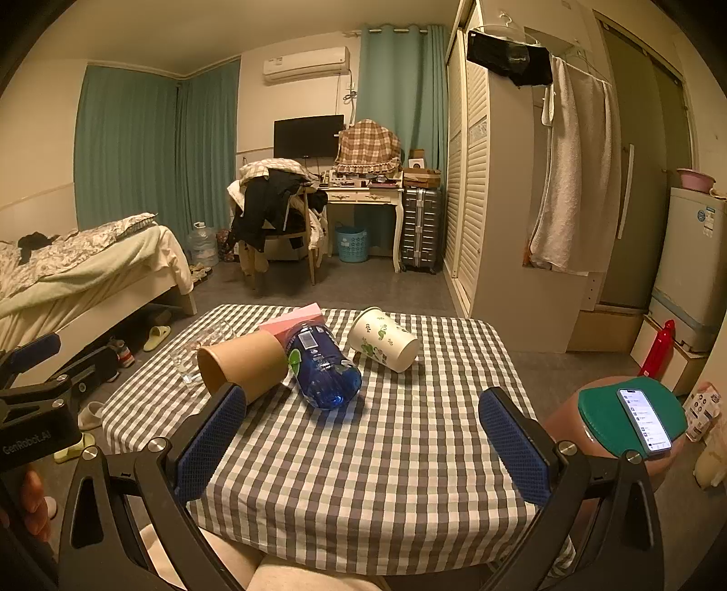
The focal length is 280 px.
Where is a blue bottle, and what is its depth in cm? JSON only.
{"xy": [329, 380], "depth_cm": 28.5}
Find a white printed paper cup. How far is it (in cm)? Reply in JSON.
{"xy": [375, 335], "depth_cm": 36.2}
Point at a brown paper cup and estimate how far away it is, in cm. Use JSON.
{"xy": [253, 362], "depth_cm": 28.6}
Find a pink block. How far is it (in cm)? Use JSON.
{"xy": [278, 327], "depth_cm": 38.4}
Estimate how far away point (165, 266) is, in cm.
125.4
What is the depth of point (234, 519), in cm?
18.4
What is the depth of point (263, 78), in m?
2.120
